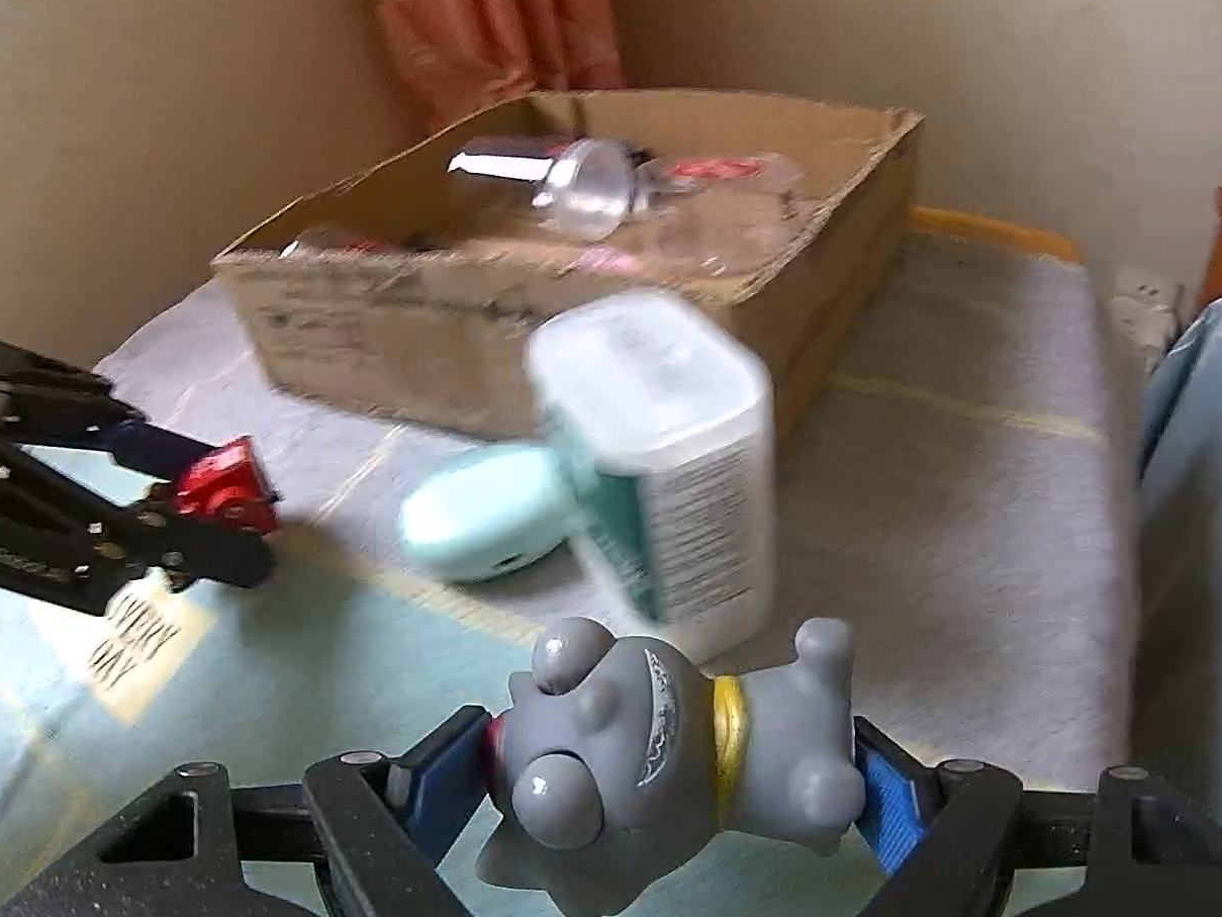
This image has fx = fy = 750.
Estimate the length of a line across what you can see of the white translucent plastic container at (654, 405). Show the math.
Actual size ≈ 10.1 cm
Edges: (627, 292), (722, 650)
Size in pixels = √((722 − 627)² + (650 − 292)²) = 370 px
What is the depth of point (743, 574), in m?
0.195
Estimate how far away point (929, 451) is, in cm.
26.4
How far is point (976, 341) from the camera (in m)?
0.310
